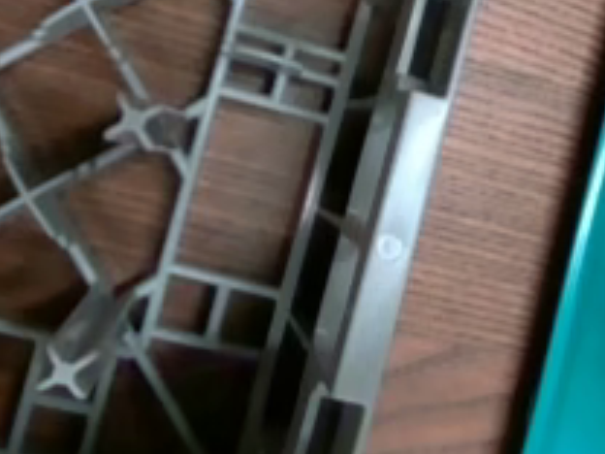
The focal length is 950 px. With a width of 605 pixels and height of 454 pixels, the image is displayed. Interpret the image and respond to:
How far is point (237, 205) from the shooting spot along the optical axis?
0.289 meters

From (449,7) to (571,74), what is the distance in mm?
116

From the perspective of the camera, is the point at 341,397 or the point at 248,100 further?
the point at 248,100

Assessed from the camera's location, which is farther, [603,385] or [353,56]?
[603,385]

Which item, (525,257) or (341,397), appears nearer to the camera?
(341,397)

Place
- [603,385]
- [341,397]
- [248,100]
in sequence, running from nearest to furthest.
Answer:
[341,397] < [248,100] < [603,385]

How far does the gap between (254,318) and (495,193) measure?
8.5 centimetres

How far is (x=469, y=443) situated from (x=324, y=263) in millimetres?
88

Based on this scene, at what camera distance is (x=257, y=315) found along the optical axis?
0.290 m

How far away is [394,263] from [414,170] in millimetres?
20

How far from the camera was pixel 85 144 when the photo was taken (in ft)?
0.940

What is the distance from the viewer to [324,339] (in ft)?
0.694

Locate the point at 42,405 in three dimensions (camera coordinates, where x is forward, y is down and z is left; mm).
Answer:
(285, 50, 72)

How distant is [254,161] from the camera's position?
28.8cm

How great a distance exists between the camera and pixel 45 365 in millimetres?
285

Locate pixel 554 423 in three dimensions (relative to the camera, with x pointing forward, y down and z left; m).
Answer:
(0.301, 0.063, -0.081)

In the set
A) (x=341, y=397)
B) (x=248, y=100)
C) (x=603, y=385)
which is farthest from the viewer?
(x=603, y=385)

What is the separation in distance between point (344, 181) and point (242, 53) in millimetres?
48

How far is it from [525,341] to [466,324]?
2.1 centimetres

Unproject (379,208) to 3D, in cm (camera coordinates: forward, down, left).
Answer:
(19.5, -0.4, -1.6)

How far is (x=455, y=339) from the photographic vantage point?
301mm

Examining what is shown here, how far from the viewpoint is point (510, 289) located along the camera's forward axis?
301 mm

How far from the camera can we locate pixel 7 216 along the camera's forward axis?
26.7 cm
